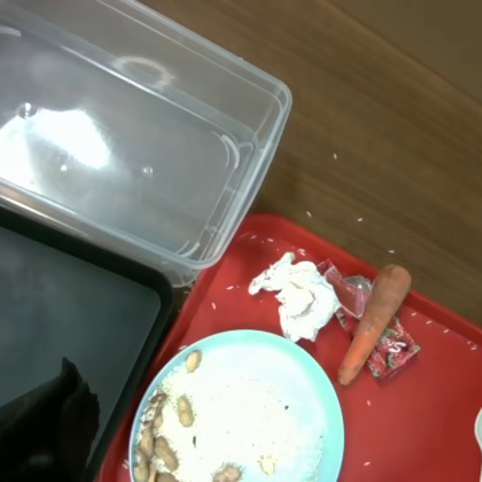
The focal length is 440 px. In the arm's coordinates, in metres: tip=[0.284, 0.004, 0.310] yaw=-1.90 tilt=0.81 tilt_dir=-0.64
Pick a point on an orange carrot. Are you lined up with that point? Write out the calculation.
Orange carrot: at (392, 280)
Going straight down, the gripper lands at: (190, 381)
Offset right in the image ≈ 0.184 m
Offset up in the image ≈ 0.098 m
Image right, in the arm's axes = (cos(yaw), sin(yaw)) = (cos(-1.90), sin(-1.90)) = (-0.323, -0.946)
Image up, in the arm's axes = (-sin(yaw), cos(yaw)) = (0.946, -0.323)
Move = offset right × image right + offset up × image up = 0.184 × (-0.323, -0.946) + 0.098 × (0.946, -0.323) = (0.033, -0.206) m
New position = tip + move = (0.284, 0.004) + (0.033, -0.206) = (0.317, -0.202) m
Length of the move = √(0.033² + (-0.206)²) = 0.209 m
Lined up (within 0.02 m)? 0.209 ≥ 0.02, so no
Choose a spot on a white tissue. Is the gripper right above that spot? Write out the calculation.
White tissue: at (307, 296)
Going straight down, the gripper lands at: (190, 381)
Offset right in the image ≈ 0.098 m
Offset up in the image ≈ 0.078 m
Image right, in the arm's axes = (cos(yaw), sin(yaw)) = (cos(-1.90), sin(-1.90)) = (-0.323, -0.946)
Image up, in the arm's axes = (-sin(yaw), cos(yaw)) = (0.946, -0.323)
Move = offset right × image right + offset up × image up = 0.098 × (-0.323, -0.946) + 0.078 × (0.946, -0.323) = (0.042, -0.118) m
New position = tip + move = (0.284, 0.004) + (0.042, -0.118) = (0.326, -0.114) m
Length of the move = √(0.042² + (-0.118)²) = 0.125 m
Lined up (within 0.02 m)? 0.125 ≥ 0.02, so no
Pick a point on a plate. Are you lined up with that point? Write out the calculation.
Plate: at (295, 376)
Going straight down, the gripper lands at: (190, 381)
Offset right in the image ≈ 0.096 m
Offset up in the image ≈ 0.005 m
Image right, in the arm's axes = (cos(yaw), sin(yaw)) = (cos(-1.90), sin(-1.90)) = (-0.323, -0.946)
Image up, in the arm's axes = (-sin(yaw), cos(yaw)) = (0.946, -0.323)
Move = offset right × image right + offset up × image up = 0.096 × (-0.323, -0.946) + 0.005 × (0.946, -0.323) = (-0.026, -0.092) m
New position = tip + move = (0.284, 0.004) + (-0.026, -0.092) = (0.258, -0.088) m
Length of the move = √((-0.026)² + (-0.092)²) = 0.096 m
Lined up (within 0.02 m)? 0.096 ≥ 0.02, so no
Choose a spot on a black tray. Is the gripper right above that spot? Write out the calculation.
Black tray: at (6, 296)
Going straight down, the gripper lands at: (190, 381)
Offset right in the image ≈ -0.156 m
Offset up in the image ≈ 0.065 m
Image right, in the arm's axes = (cos(yaw), sin(yaw)) = (cos(-1.90), sin(-1.90)) = (-0.323, -0.946)
Image up, in the arm's axes = (-sin(yaw), cos(yaw)) = (0.946, -0.323)
Move = offset right × image right + offset up × image up = -0.156 × (-0.323, -0.946) + 0.065 × (0.946, -0.323) = (0.112, 0.127) m
New position = tip + move = (0.284, 0.004) + (0.112, 0.127) = (0.396, 0.131) m
Length of the move = √(0.112² + 0.127²) = 0.169 m
Lined up (within 0.02 m)? 0.169 ≥ 0.02, so no
